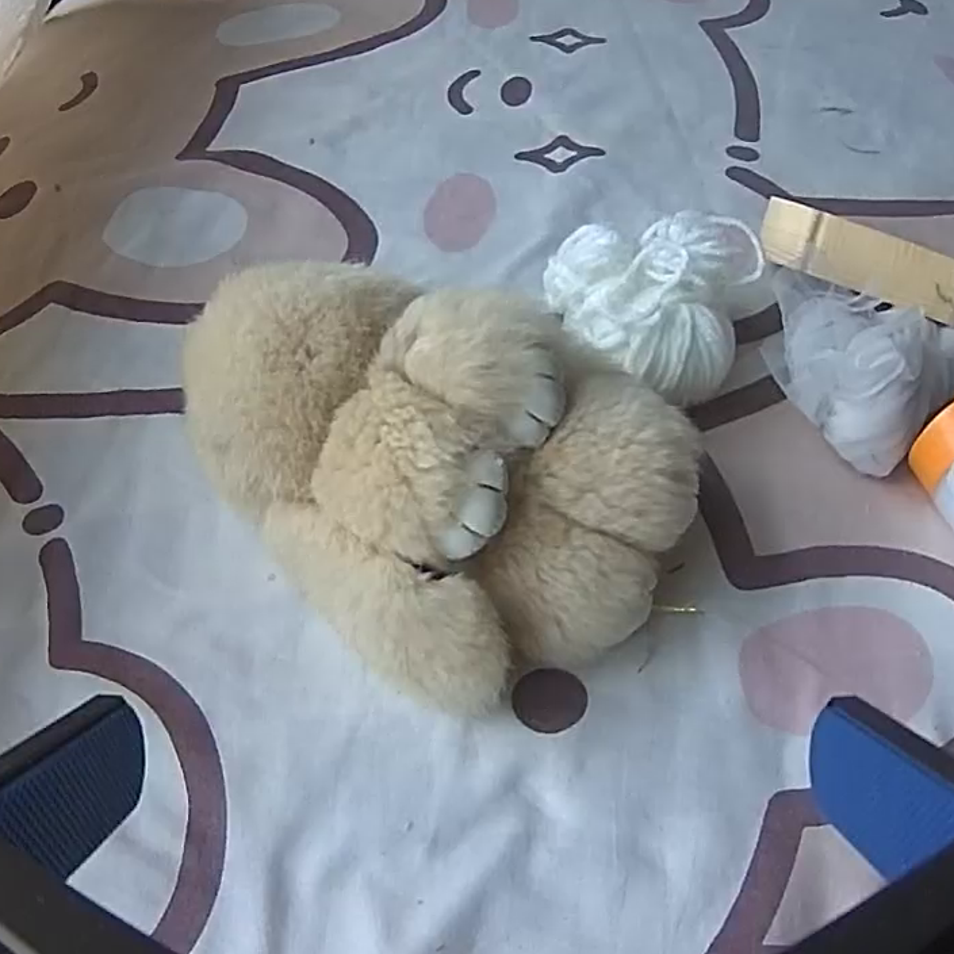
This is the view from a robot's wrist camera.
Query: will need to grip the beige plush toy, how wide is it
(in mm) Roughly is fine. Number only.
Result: 99
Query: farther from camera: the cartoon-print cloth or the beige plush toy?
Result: cartoon-print cloth
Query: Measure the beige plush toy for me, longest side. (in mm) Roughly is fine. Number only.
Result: 148
